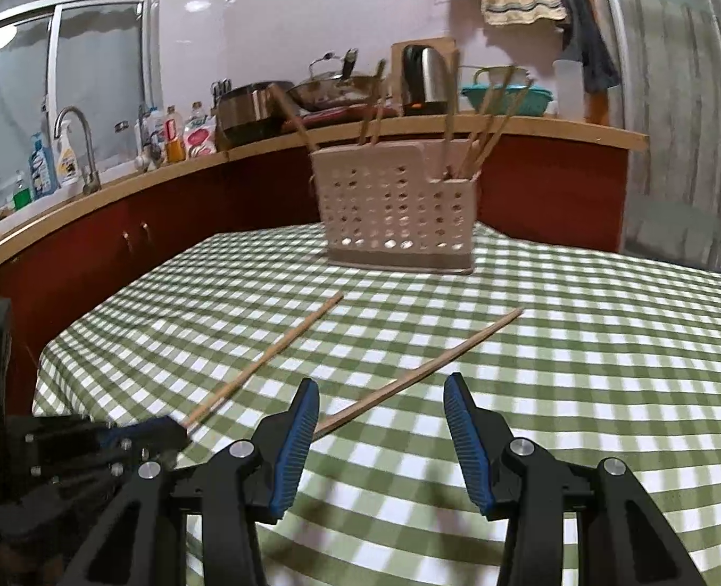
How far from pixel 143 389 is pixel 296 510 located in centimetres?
19.1

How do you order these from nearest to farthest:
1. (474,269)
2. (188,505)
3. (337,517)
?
(188,505)
(337,517)
(474,269)

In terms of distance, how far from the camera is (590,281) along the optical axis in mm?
303

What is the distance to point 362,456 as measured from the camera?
168 millimetres

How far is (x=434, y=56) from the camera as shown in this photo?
2.296 feet

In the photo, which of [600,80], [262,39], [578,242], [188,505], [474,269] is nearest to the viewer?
[188,505]

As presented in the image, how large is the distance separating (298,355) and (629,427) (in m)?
0.25

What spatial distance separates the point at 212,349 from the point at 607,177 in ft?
2.45

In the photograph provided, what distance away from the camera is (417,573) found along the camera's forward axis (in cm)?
10.1

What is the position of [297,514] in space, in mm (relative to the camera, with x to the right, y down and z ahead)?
(-34, 113, 137)

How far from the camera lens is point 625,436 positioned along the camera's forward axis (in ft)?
0.44

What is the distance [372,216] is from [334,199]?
5.1 cm

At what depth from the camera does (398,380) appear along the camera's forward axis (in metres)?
0.21

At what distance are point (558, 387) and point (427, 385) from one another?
9.4 centimetres

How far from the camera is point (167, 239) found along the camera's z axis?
79.6cm

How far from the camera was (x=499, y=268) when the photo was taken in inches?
14.05

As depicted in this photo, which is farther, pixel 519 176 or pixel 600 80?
pixel 600 80

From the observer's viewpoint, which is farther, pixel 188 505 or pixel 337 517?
pixel 337 517

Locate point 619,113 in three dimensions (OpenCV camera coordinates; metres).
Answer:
(0.976, -0.712, 0.808)

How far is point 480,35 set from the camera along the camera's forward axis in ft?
2.85

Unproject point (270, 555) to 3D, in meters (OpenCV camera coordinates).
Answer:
(-0.046, 0.125, 0.115)

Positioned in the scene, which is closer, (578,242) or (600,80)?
(578,242)

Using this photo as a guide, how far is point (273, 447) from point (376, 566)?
0.289 feet
